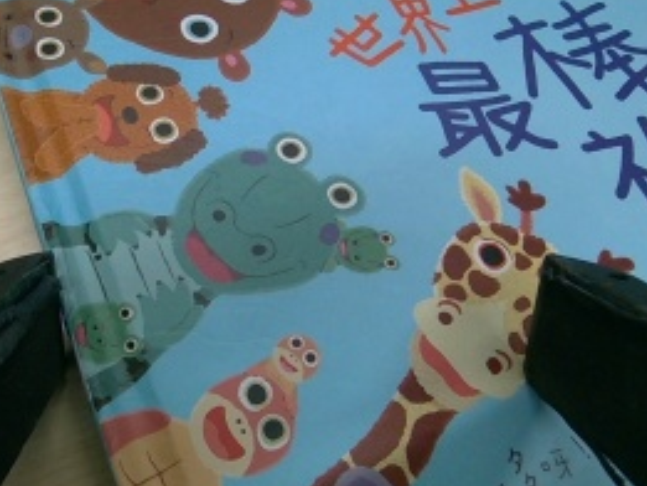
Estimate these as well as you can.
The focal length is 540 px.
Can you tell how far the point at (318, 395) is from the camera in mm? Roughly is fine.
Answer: Its depth is about 92 millimetres.
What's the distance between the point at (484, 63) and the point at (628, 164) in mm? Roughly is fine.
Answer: Somewhere around 42 millimetres.
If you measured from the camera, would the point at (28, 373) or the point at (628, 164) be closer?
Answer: Pretty sure it's the point at (28, 373).
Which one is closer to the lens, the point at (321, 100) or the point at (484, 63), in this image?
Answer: The closer one is the point at (321, 100).
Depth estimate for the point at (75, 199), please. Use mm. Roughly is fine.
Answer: 95 millimetres.
